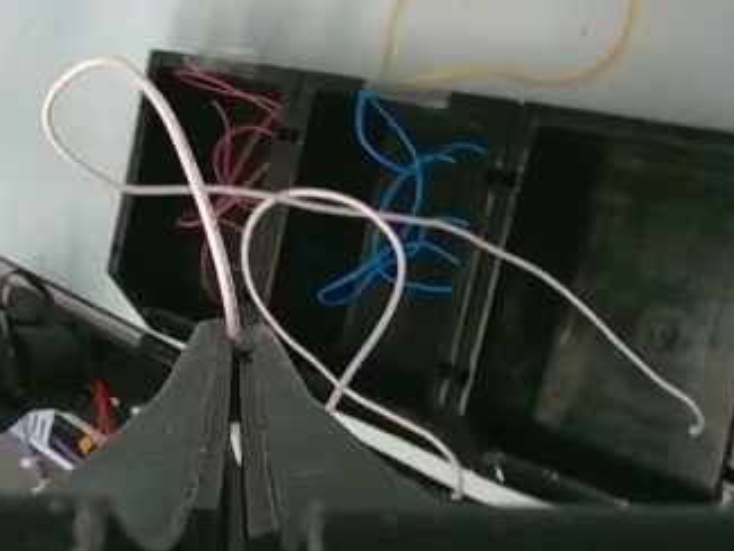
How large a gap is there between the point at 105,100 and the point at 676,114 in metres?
0.414

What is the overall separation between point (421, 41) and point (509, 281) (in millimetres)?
173

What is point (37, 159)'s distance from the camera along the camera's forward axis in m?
0.703

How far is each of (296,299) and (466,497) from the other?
14.0 cm

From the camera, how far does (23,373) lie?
576 millimetres

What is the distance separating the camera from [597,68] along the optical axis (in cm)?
45.3

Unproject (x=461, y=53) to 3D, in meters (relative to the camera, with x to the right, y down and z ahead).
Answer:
(0.051, -0.122, 0.493)

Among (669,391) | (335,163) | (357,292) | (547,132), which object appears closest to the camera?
(547,132)

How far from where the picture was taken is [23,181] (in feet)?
2.339

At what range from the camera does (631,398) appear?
1.441 ft

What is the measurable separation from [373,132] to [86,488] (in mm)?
429

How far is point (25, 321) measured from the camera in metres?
0.641

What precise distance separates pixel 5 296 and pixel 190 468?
69.0cm

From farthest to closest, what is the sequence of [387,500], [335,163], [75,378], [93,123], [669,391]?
[93,123] > [75,378] > [335,163] > [669,391] > [387,500]

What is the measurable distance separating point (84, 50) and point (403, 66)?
0.295 meters

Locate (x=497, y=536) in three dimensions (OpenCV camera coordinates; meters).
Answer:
(0.005, 0.010, 0.035)

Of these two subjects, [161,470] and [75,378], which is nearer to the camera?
[161,470]

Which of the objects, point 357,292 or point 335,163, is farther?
point 357,292

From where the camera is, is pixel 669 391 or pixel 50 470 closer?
pixel 669 391

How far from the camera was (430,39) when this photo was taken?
50.4 centimetres

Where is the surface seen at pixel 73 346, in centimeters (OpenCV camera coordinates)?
(-21.3, 5.2, 62.3)

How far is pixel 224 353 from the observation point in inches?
4.81

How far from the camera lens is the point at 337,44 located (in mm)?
539
